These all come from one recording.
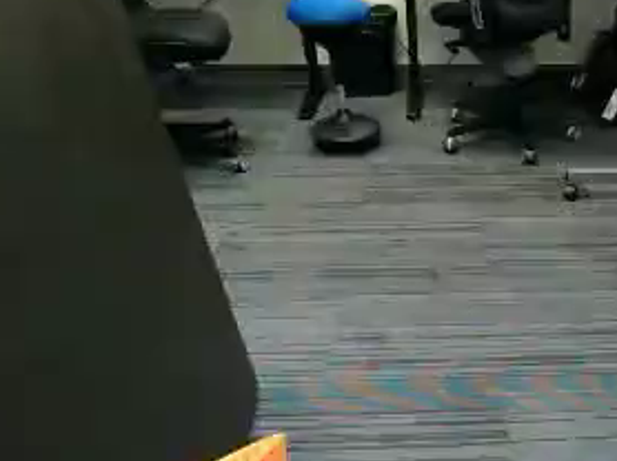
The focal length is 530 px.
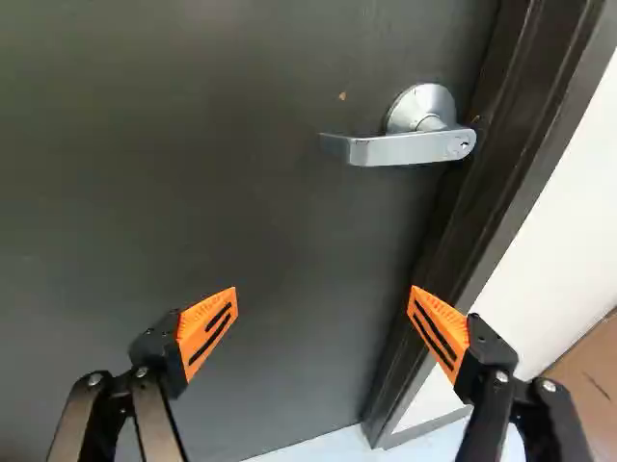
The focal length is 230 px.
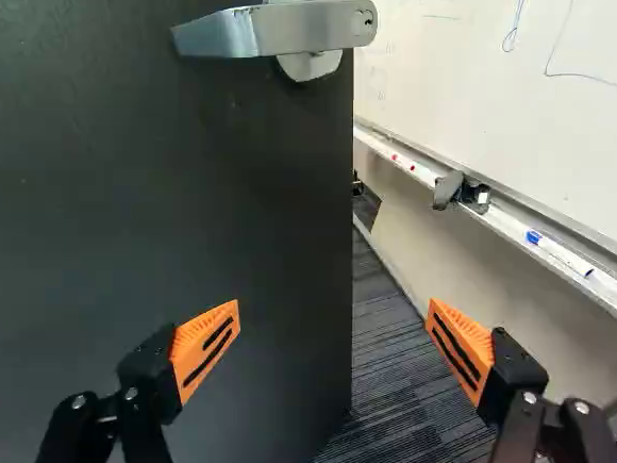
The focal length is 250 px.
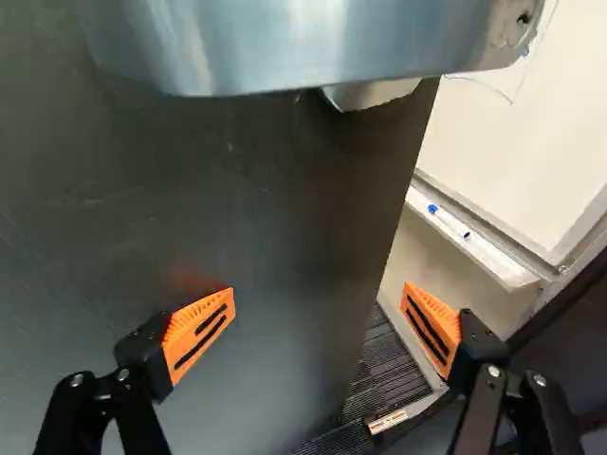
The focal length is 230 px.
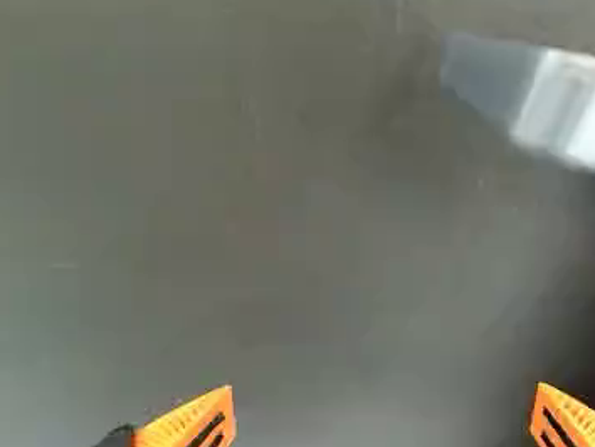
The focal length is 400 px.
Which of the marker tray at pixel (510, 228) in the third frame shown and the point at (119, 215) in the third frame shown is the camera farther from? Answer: the marker tray at pixel (510, 228) in the third frame shown
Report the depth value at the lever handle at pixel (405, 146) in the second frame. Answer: around 0.19 m
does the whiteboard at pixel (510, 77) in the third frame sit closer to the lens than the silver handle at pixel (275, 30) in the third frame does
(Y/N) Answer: N
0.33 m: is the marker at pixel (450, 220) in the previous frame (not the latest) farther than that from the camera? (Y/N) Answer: Y
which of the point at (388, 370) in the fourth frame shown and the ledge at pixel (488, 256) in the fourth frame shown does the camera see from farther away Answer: the point at (388, 370) in the fourth frame shown
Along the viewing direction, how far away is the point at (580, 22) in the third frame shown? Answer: around 0.36 m
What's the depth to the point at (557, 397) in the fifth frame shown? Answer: around 0.14 m
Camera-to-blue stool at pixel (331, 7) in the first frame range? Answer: around 2.22 m
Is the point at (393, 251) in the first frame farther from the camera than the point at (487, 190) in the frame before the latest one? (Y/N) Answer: Y
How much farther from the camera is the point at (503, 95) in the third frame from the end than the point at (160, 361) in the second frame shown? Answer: 0.39 m
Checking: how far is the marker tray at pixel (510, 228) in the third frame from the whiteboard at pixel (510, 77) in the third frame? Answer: around 0.30 m
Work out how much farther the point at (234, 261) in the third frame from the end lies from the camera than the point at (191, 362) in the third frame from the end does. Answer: around 0.14 m
